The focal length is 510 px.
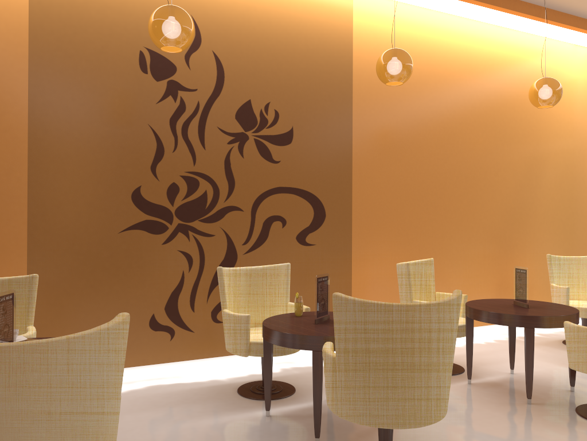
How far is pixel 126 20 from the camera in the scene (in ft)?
14.6

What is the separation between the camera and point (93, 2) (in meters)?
4.33

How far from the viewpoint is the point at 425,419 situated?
2567 millimetres

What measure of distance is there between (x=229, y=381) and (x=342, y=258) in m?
1.78

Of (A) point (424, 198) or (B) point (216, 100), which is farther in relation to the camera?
(A) point (424, 198)

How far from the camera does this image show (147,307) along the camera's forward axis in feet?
14.8

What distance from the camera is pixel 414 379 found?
252 cm

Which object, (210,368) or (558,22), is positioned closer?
(210,368)

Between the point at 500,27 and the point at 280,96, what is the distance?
3.30 meters

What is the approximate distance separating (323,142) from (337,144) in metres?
0.18

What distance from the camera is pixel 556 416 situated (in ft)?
11.9

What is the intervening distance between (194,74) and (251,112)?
64cm

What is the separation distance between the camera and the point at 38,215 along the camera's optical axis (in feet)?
13.6

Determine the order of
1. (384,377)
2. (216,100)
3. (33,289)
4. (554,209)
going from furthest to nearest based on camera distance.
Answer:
(554,209), (216,100), (33,289), (384,377)

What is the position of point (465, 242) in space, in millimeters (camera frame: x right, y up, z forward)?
(2099, -262, 6196)

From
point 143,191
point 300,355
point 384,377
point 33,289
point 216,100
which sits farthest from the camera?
point 300,355

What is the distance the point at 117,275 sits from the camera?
4.41 meters

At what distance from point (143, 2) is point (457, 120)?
3.77 meters

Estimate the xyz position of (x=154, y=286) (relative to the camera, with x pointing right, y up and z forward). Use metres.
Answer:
(-1.24, -0.59, 4.55)

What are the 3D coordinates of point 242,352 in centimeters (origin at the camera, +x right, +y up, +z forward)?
(-39, -101, 389)

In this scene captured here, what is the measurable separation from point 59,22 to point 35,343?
3438 millimetres

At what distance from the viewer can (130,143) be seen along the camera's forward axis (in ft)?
14.6

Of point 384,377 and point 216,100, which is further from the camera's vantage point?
point 216,100
